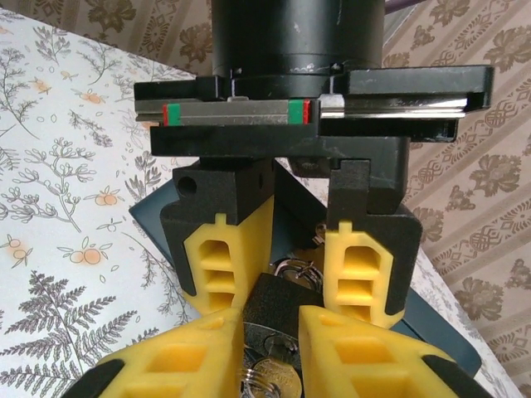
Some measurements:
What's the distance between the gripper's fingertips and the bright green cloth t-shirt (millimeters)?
not in the image
Locate the black padlock with one point.
[286, 303]
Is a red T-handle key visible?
no
